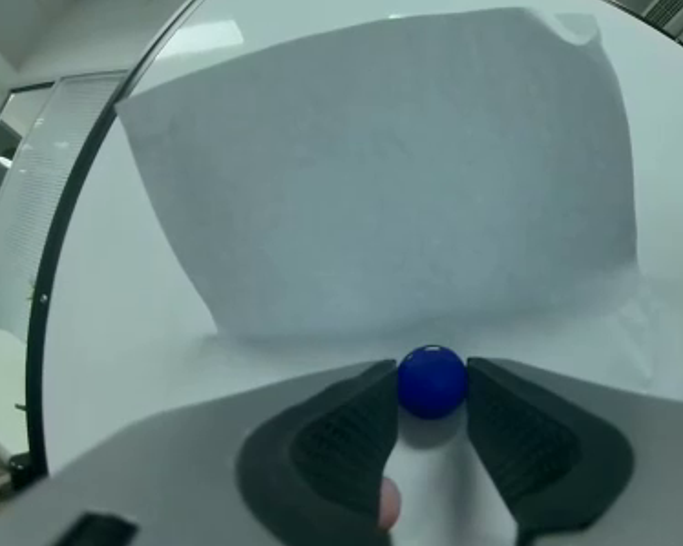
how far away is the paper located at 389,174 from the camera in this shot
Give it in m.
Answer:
Roughly 0.099 m.
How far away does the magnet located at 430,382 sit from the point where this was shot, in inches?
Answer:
Roughly 4.5 in.
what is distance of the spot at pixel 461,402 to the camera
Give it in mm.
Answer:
Roughly 114 mm.
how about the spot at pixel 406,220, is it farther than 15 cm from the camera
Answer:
No.
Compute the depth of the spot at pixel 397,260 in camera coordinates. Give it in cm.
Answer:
Roughly 10.9 cm.
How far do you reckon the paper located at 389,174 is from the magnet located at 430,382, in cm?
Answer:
Roughly 9.0 cm.
